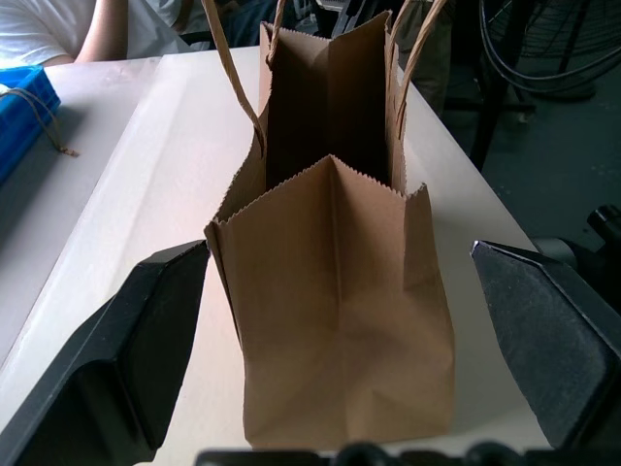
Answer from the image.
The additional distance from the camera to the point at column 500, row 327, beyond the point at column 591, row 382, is 2.8 centimetres.
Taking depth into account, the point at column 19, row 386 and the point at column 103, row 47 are 69.0 centimetres apart.
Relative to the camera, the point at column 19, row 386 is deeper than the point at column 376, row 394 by 5.6 centimetres.
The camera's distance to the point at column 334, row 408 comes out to 15.4 centimetres.
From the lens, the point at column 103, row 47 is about 70.2 centimetres away.
